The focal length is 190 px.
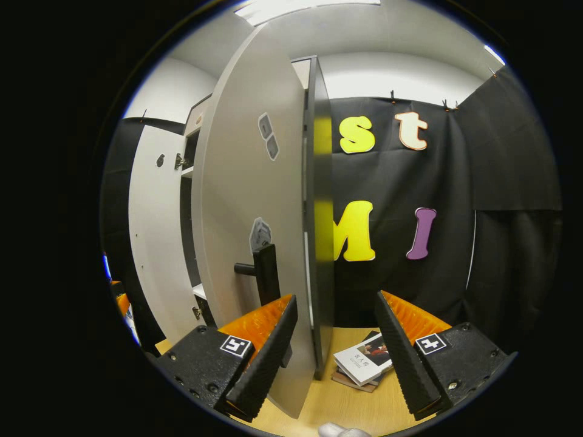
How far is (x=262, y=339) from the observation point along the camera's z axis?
0.081 metres

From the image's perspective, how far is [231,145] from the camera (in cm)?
14.3

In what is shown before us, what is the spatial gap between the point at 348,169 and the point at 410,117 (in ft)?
1.881

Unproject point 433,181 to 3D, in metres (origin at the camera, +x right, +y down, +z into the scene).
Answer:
(0.712, -0.241, 0.714)

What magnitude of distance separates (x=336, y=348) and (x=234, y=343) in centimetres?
70.3

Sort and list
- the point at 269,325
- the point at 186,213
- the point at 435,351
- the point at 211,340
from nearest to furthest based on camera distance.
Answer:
the point at 435,351 → the point at 211,340 → the point at 269,325 → the point at 186,213

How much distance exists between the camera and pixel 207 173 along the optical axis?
0.120 m

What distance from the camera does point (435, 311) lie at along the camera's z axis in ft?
2.277

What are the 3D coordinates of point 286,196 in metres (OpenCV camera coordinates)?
(-0.008, -0.036, 0.272)

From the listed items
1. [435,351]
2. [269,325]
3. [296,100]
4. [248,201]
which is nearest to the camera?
[435,351]

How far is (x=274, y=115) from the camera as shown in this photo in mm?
214

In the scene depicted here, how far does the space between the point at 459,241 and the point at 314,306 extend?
2.974 ft

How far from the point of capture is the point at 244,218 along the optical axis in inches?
6.77

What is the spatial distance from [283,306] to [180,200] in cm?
63.1

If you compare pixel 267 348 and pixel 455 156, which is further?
pixel 455 156

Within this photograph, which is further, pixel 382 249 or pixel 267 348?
pixel 382 249

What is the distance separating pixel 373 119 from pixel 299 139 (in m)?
0.767

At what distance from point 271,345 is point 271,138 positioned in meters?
0.241

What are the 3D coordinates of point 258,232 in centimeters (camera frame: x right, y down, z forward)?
(-3.6, 1.6, 19.6)

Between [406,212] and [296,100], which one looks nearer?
[296,100]

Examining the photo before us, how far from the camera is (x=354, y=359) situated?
352 mm

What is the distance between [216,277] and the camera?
126 millimetres

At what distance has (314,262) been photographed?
1.125ft
